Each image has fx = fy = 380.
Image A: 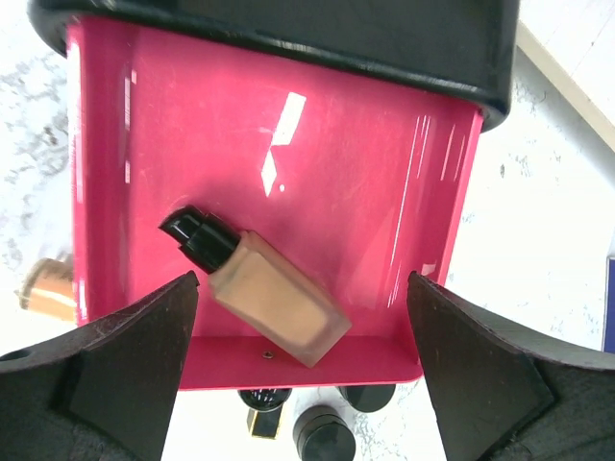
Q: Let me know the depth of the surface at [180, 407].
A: 29.3 centimeters
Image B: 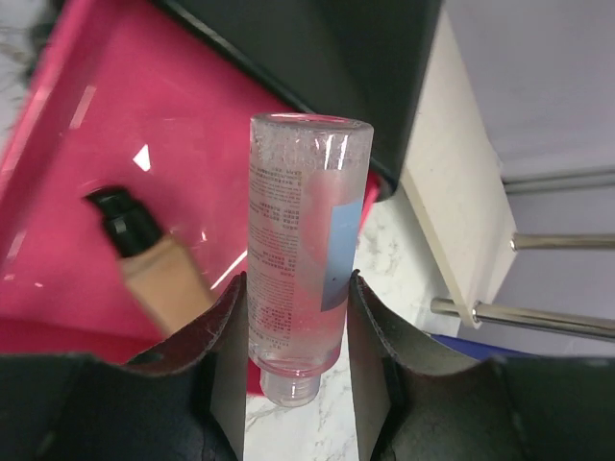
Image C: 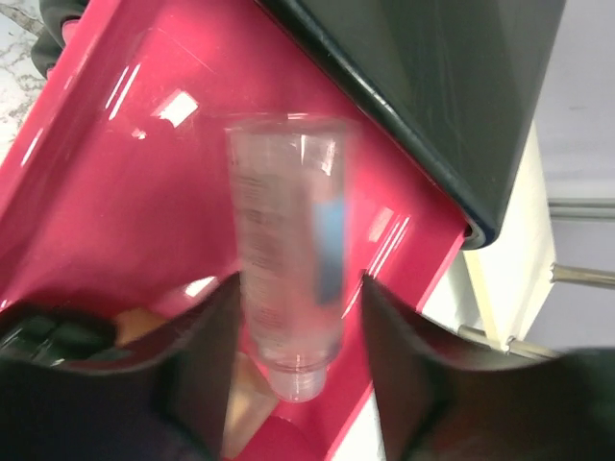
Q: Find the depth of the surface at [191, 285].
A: 15.1 centimeters
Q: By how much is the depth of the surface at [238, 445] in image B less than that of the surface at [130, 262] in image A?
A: 8.5 centimeters
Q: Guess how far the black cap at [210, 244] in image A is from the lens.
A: 16.6 centimeters
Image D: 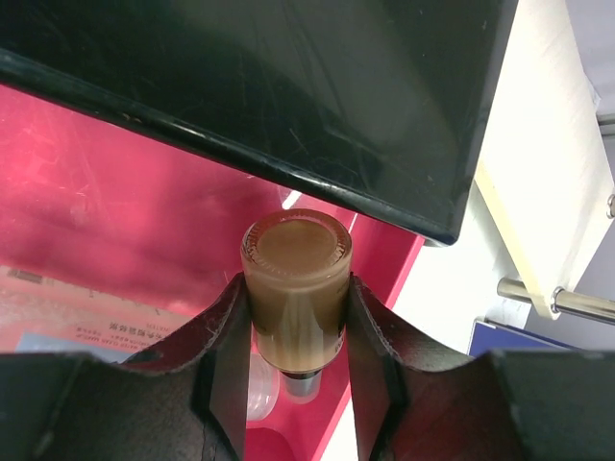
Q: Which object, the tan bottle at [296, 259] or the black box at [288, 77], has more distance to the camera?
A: the tan bottle
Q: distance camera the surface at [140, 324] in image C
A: 13.7 centimeters
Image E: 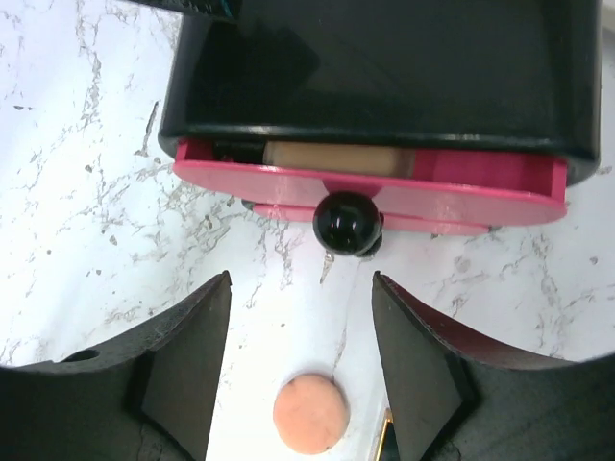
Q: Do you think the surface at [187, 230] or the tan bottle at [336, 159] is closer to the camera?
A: the tan bottle at [336, 159]
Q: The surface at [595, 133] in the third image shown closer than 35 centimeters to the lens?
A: no
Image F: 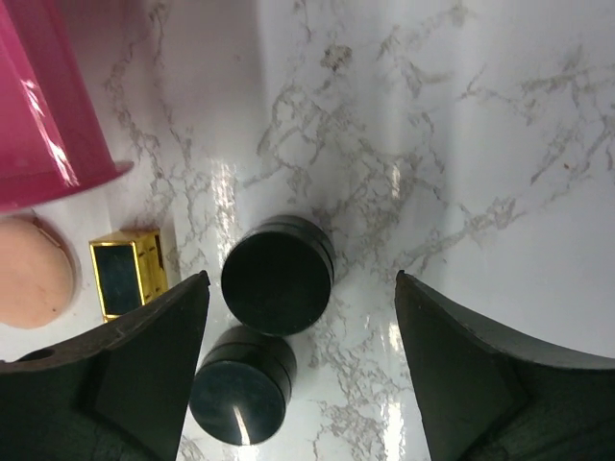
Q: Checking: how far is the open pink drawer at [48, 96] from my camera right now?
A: 8.8 centimeters
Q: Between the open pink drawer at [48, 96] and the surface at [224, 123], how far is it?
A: 8.6 centimeters
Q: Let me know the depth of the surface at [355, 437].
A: 19.8 centimeters
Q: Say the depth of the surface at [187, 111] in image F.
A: 16.9 centimeters
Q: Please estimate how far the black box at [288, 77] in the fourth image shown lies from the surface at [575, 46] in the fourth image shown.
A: 44.2 centimeters
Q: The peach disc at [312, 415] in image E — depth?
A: 29.5 centimeters
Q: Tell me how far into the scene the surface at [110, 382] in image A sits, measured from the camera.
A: 8.3 centimeters
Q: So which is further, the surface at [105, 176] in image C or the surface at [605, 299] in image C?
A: the surface at [605, 299] in image C
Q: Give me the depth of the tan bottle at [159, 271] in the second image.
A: 16.9 centimeters
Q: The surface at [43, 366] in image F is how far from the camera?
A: 6.3 centimeters
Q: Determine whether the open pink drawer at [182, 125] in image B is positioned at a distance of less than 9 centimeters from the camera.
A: no
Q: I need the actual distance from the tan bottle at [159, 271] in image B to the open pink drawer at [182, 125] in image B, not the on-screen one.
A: 7.4 centimeters
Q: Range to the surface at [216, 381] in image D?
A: 7.7 centimeters
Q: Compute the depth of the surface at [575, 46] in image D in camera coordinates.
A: 39.1 centimeters
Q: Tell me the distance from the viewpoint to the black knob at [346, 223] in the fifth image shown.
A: 16.4 centimeters
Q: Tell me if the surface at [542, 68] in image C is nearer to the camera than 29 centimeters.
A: yes
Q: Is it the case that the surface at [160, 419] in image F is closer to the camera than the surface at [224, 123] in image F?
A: yes
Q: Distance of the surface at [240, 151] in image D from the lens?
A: 9.0 centimeters
